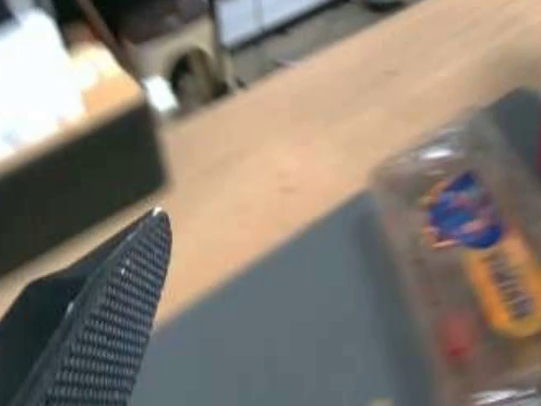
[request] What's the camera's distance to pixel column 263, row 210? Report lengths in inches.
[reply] 18.8 in, roughly.
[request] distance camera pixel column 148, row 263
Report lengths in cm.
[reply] Roughly 11.1 cm from the viewpoint.
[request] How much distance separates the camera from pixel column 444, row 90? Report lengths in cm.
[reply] Around 54.1 cm.
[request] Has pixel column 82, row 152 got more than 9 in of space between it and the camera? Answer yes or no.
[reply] yes
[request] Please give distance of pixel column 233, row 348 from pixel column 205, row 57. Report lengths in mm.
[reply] I'd say 1629 mm.
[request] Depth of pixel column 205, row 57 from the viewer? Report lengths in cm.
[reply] The depth is 192.2 cm.
